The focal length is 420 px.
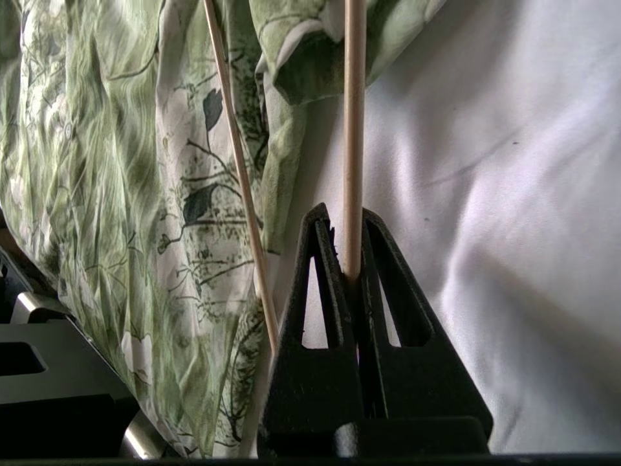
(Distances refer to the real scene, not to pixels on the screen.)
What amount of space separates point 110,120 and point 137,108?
0.072 meters

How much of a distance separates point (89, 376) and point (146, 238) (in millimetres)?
209

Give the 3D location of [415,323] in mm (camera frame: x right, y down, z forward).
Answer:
(23, 20, 90)

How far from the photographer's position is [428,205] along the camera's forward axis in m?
0.128

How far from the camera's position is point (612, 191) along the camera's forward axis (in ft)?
0.311

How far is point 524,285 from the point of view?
0.109 m

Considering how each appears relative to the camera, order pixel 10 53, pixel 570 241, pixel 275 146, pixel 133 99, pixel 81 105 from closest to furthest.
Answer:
1. pixel 570 241
2. pixel 275 146
3. pixel 133 99
4. pixel 81 105
5. pixel 10 53

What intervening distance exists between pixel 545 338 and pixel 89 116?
1.068 feet

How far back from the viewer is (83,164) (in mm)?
316

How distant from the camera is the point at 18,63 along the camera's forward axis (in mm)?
437

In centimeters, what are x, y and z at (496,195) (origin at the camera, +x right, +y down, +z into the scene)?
(5.1, -1.0, 11.4)

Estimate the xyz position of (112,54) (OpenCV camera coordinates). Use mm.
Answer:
(-123, -110, 256)

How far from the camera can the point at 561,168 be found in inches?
4.02

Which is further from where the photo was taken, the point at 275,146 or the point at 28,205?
the point at 28,205

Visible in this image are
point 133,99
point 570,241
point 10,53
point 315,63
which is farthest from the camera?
point 10,53

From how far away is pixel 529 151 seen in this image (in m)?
0.107

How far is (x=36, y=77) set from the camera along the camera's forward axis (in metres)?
0.378

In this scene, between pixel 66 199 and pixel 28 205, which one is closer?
pixel 66 199

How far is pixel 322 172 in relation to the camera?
0.157 metres

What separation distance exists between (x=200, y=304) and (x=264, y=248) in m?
0.053

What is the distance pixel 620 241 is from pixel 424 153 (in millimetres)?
56

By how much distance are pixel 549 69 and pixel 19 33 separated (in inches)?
20.26
